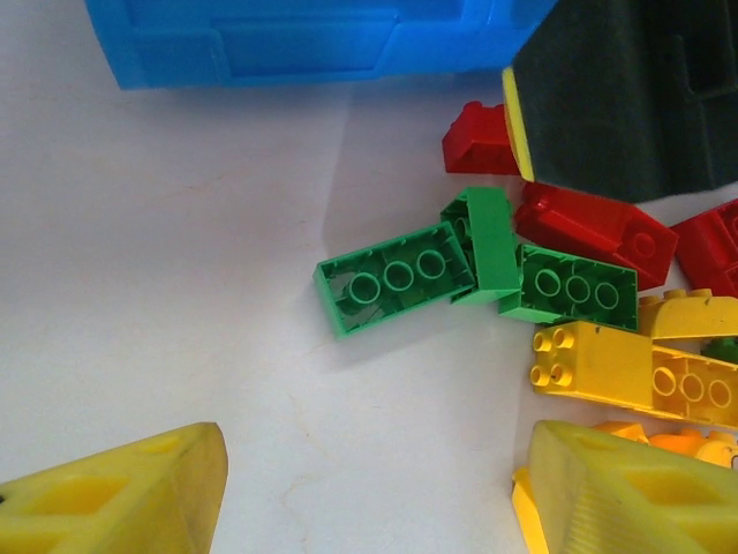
Is the green bricks at (x=398, y=277) more than 24 cm from the gripper's fingertips in a straight line? Reply YES or NO.
=> NO
what move in the camera's directions, left/right, up/down and forward/back, gets the green bricks at (x=398, y=277) to where the tray at (x=288, y=46) is? (in cm)
=> left by 4.5, up by 9.4, back by 1.4
